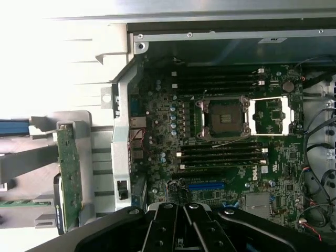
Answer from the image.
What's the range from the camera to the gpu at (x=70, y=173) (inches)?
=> roughly 12.4 in
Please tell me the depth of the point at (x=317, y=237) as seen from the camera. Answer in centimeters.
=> roughly 36.0 cm
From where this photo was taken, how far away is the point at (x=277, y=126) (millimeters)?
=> roughly 363 mm
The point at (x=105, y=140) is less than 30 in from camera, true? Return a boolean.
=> true
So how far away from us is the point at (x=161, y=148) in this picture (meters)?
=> roughly 0.358 m
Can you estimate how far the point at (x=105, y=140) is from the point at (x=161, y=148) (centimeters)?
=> roughly 10.4 cm
